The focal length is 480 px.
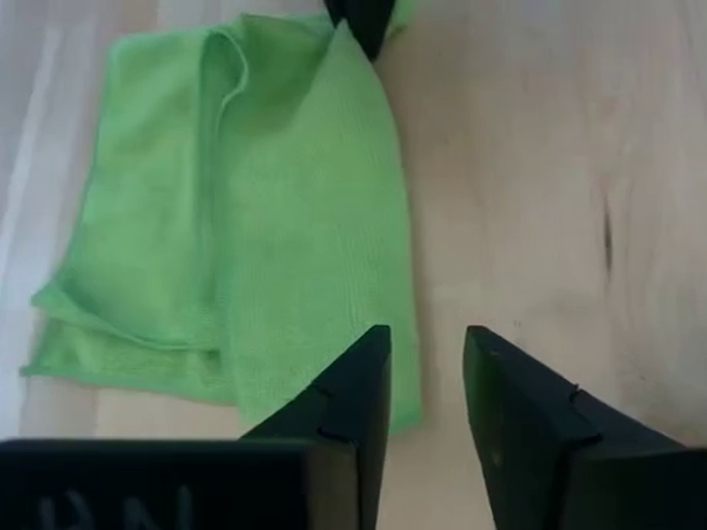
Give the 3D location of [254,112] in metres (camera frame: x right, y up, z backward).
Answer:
(-0.049, 0.076, -0.243)

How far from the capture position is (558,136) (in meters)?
0.19

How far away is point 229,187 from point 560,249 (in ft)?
0.51

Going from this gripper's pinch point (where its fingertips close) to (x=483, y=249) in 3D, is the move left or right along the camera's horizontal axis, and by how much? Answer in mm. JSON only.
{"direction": "right", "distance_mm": 36}

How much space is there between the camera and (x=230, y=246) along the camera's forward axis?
0.23m

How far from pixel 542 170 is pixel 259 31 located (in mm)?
154

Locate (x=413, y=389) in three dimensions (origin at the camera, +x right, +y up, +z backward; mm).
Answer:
(24, -49, -185)

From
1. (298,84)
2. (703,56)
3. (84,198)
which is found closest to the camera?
(703,56)

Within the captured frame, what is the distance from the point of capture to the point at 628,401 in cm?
16.0

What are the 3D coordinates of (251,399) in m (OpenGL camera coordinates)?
(-0.044, -0.058, -0.207)

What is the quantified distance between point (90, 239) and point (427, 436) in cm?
21.1

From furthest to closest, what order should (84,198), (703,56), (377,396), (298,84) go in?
1. (84,198)
2. (298,84)
3. (703,56)
4. (377,396)

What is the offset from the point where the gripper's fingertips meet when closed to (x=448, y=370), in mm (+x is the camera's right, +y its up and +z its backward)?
(20, -21, -77)

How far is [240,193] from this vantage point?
0.23m

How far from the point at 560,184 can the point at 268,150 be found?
0.443 ft

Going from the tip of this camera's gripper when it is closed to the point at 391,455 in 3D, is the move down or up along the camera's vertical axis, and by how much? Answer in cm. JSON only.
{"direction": "down", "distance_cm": 5.4}

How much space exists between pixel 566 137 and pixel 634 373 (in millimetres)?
98

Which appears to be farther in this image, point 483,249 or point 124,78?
point 124,78

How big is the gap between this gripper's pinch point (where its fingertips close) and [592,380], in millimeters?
93

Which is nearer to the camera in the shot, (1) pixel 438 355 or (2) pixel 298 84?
(1) pixel 438 355

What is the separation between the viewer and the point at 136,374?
0.24m

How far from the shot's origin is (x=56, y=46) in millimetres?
333

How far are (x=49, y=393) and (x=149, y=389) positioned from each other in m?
0.06

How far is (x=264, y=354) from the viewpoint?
21.1cm

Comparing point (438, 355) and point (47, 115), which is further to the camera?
point (47, 115)

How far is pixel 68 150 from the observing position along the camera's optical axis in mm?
300

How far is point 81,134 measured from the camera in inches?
11.79
